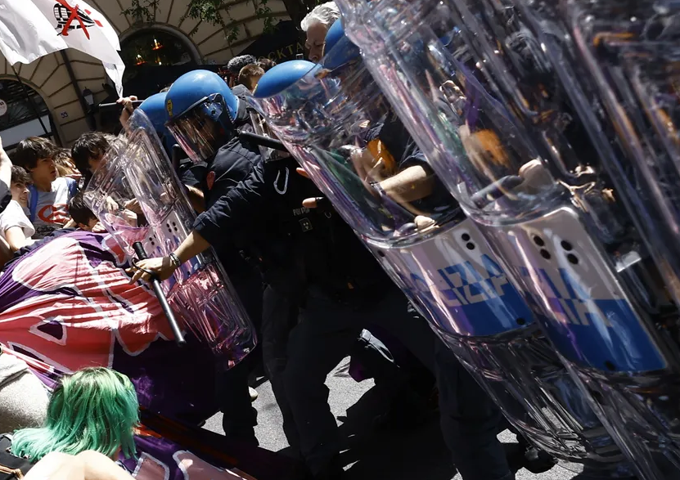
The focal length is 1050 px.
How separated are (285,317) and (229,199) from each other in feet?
2.49

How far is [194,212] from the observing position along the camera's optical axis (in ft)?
15.2

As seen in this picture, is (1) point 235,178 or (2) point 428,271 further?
(1) point 235,178

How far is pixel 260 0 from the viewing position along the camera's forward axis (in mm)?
19744

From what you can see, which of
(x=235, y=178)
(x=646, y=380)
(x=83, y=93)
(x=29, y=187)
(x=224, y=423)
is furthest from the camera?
(x=83, y=93)

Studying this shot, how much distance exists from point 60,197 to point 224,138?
237cm

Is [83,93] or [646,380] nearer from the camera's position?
[646,380]

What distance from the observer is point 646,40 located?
1.17 metres

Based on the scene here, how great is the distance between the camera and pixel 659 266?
1357 mm

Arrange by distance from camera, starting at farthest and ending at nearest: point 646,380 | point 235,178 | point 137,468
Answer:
point 235,178 → point 137,468 → point 646,380

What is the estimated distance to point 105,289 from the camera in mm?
4810

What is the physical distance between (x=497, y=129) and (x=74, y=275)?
347cm

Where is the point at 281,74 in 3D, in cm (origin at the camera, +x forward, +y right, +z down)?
(381, -21, -60)

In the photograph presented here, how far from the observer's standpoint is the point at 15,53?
281 inches

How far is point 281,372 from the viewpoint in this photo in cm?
458

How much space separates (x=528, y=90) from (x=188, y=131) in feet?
10.8

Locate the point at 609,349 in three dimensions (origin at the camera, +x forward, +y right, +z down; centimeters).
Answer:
(158, 39, 16)

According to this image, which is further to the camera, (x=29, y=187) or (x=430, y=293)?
(x=29, y=187)

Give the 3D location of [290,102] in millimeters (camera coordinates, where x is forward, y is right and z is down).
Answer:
(2359, -111, -306)

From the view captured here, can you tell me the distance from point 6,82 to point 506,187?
19.7 meters

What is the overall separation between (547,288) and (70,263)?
3552 millimetres

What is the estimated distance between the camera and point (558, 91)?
4.97ft

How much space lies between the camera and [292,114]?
2.36 m
